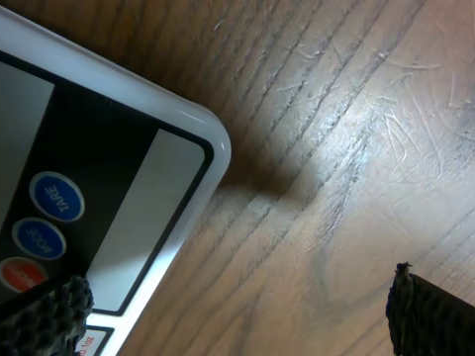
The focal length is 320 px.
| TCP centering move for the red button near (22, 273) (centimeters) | left by 5.9 / up by 1.0 |
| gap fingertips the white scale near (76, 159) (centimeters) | 5.7 |
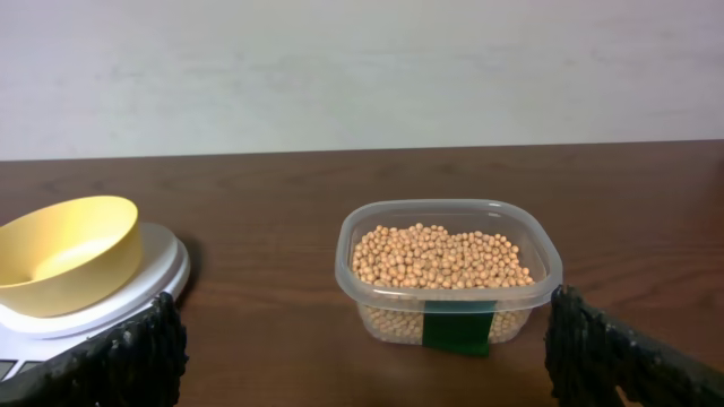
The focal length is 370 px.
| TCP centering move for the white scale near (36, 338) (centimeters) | left by 24.2 / down by 13.5 |
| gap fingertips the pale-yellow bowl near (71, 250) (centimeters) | 35.6 |
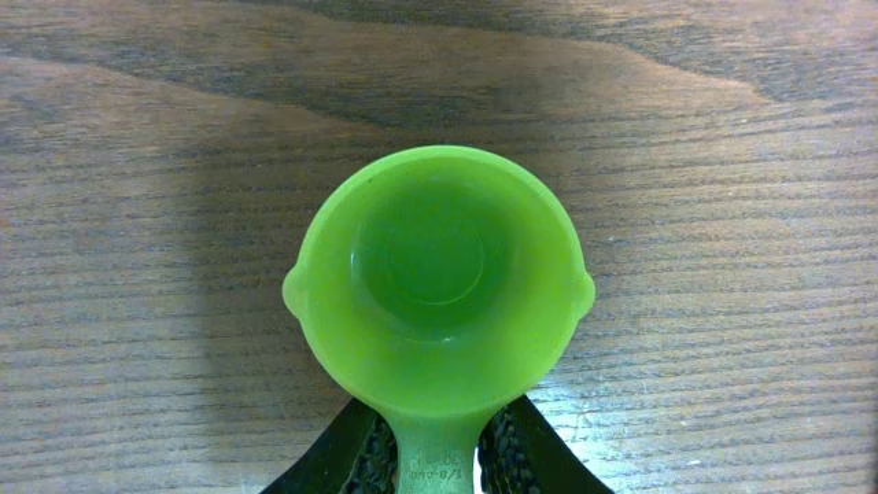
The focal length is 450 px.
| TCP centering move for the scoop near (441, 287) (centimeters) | right by 0.1 / up by 2.4 |
